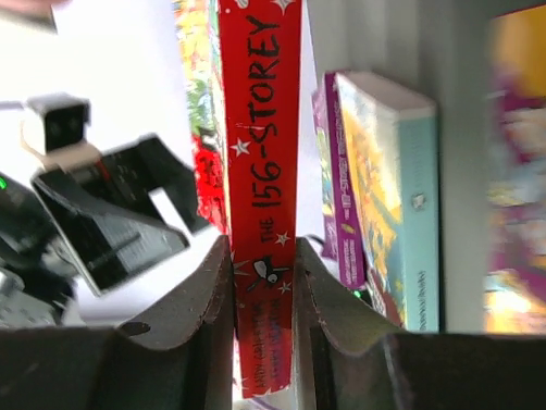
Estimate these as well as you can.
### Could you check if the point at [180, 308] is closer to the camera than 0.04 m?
No.

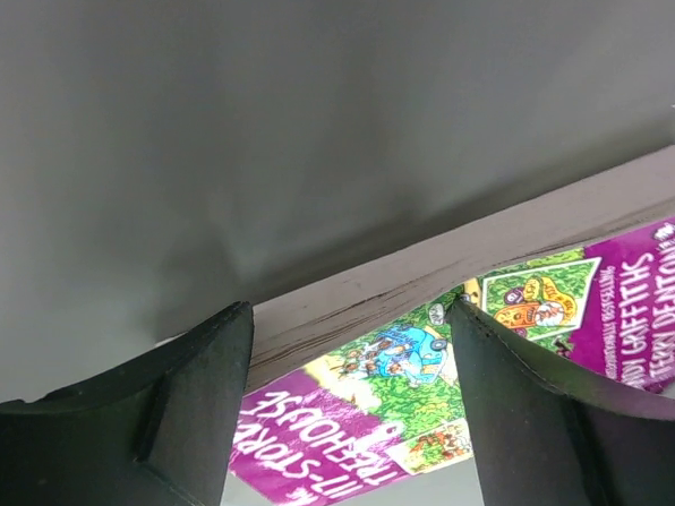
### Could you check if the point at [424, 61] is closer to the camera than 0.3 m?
Yes.

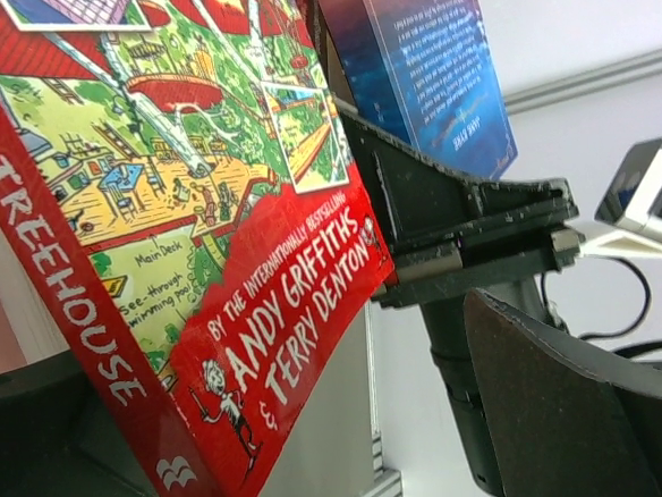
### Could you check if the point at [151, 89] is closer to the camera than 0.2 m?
Yes.

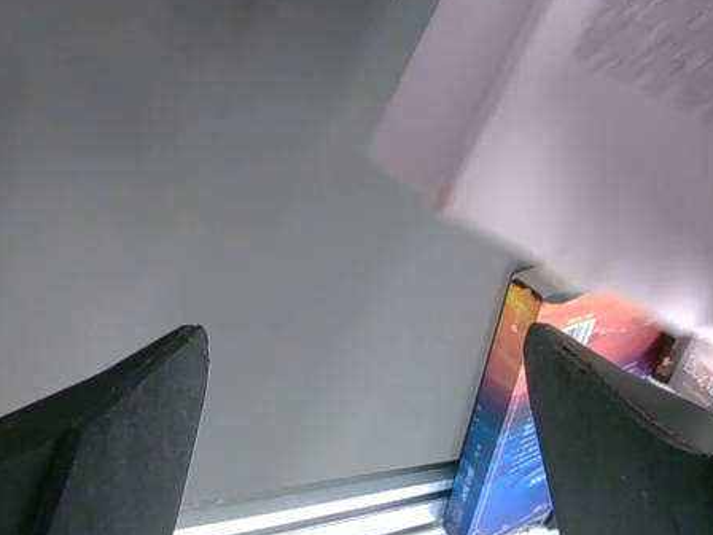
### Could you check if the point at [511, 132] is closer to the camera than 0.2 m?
Yes.

